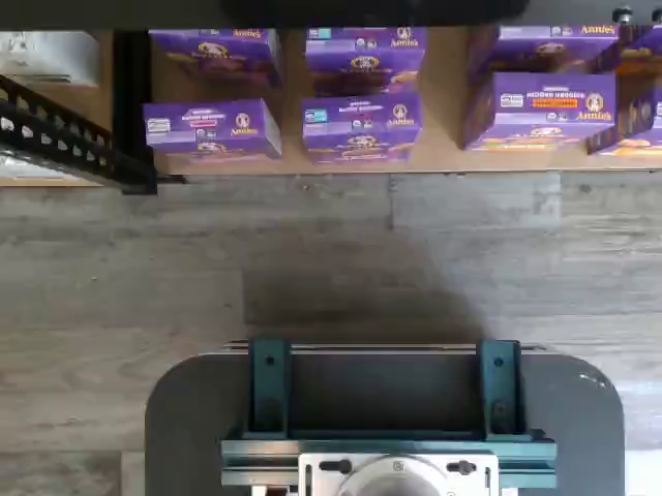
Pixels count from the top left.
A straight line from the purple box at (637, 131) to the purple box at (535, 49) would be 16.1 cm long.
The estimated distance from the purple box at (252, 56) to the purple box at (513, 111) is 32.9 cm.
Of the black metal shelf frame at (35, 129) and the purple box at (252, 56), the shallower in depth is the black metal shelf frame.
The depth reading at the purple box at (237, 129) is 72.0 cm.
